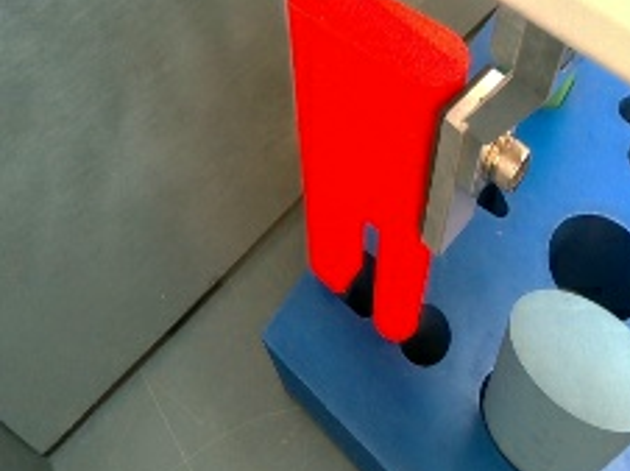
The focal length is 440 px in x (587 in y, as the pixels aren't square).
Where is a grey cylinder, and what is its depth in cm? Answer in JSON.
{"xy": [570, 388], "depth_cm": 12.2}
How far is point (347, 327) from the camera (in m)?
0.193
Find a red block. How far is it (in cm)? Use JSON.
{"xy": [374, 76], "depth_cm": 11.2}
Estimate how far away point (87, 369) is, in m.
0.234
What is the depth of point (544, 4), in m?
0.065
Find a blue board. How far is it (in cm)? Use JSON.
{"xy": [419, 433], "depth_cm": 17.0}
